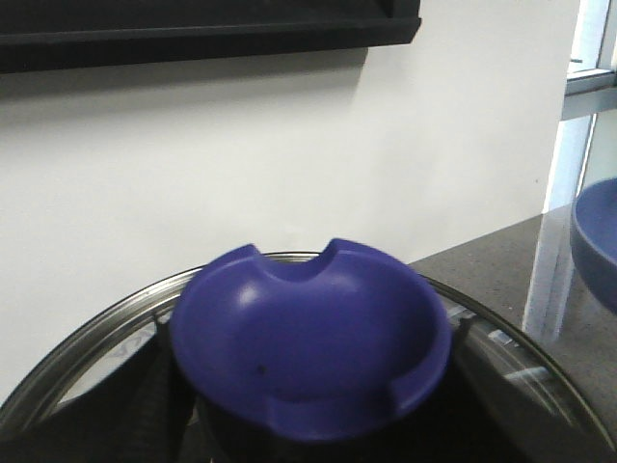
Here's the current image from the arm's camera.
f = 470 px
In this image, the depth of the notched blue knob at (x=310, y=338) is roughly eleven centimetres.
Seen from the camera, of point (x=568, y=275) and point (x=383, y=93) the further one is point (x=568, y=275).
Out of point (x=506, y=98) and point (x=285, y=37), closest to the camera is point (x=285, y=37).
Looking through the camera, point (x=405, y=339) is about ten centimetres away.
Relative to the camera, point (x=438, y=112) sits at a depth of fifty-six centimetres.
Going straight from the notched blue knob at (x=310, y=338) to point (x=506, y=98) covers fifty-nine centimetres.
